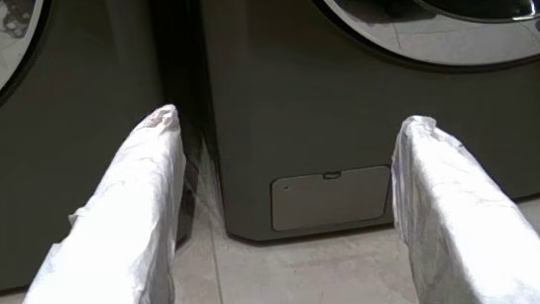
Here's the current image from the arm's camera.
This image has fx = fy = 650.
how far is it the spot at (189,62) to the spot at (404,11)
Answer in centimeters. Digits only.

26.9

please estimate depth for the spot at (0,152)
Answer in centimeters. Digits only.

72.6

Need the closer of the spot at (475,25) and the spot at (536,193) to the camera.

spot at (475,25)

